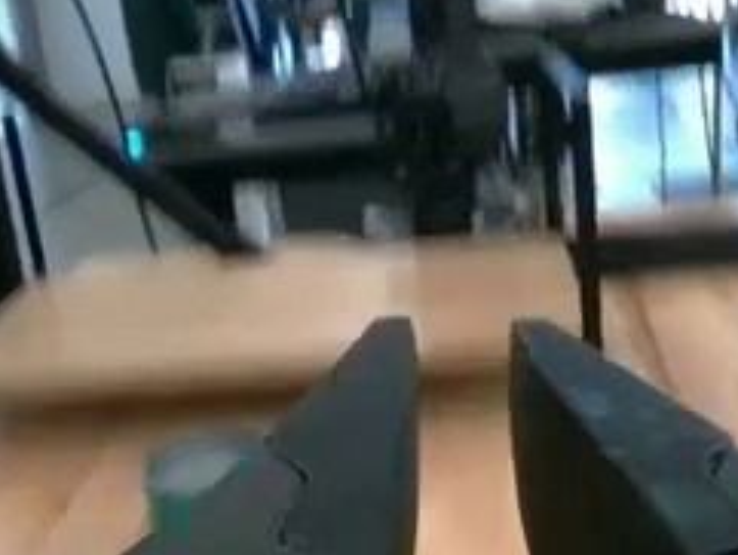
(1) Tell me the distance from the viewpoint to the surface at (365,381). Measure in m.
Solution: About 0.089 meters.
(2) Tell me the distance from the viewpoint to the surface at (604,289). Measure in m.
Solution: About 0.747 meters.
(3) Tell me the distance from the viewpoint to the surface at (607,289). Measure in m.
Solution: About 0.746 meters.
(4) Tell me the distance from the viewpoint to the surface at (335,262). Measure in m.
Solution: About 0.737 meters.
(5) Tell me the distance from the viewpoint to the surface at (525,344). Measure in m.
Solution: About 0.098 meters.
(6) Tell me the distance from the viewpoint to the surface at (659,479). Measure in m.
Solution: About 0.070 meters.
